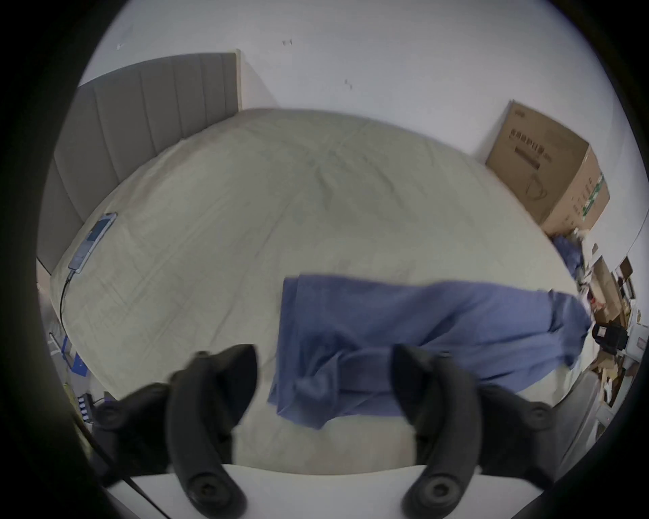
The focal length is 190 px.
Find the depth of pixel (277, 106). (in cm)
81.0cm or so.
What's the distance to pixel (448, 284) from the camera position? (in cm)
Estimated at 20.3cm.
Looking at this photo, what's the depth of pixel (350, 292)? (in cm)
It's roughly 18.4cm from the lens.
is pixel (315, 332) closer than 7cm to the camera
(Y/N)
N.
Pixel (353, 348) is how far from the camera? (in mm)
Estimated at 148mm.
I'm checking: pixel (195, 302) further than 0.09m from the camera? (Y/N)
Y.
